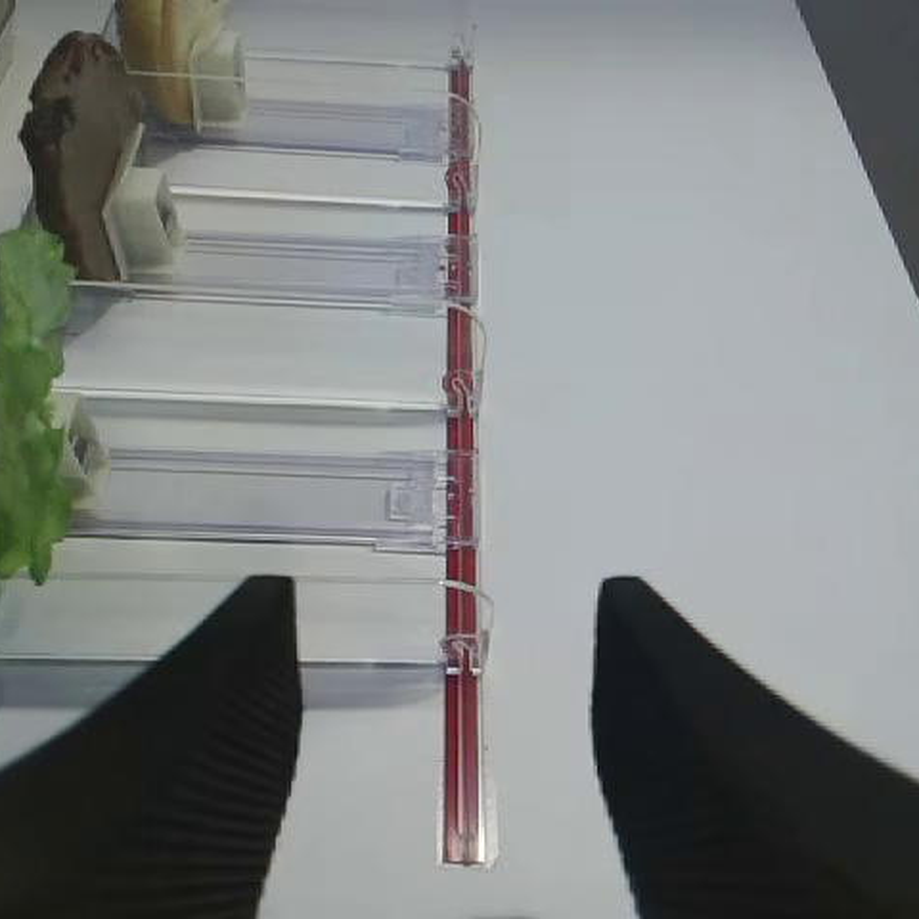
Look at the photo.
The arm's lateral step to align the jaws with the red strip is 0.4 centimeters right.
For the arm to point straight at the red strip, its up/down shift in the gripper's own frame is 11.7 centimeters down.
